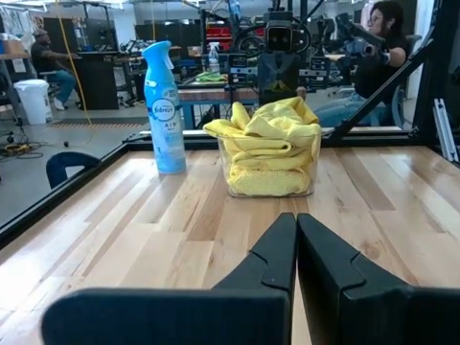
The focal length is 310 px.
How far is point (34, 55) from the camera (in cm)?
407.9
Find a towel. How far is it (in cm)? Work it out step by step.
Position in the image: (270, 142)
Edge pixels: (226, 152), (319, 143)
Apparent size = √((319 - 226)² + (152 - 143)²) = 93 px
Actual size ≈ 15.0 cm
Distance = focal length · actual size / apparent size = 310 · 15.0 / 93 = 50.0 cm
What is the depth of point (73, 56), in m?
4.37
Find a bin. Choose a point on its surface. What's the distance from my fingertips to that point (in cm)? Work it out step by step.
Where the fingertips would meet: pixel (298, 229), depth ≈ 11.0 cm
Bin: pixel (32, 89), depth ≈ 397.6 cm
Forward = object depth - fingertip depth = 397.6 - 11.0 = 386.6 cm
Right of the fingertips ≈ -308.5 cm
Down from the fingertips ≈ -112.6 cm
Straight-line distance = √(forward² + right² + down²) = √(386.6² + (-308.5)² + (-112.6)²) = 507.3 cm
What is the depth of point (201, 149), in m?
0.77
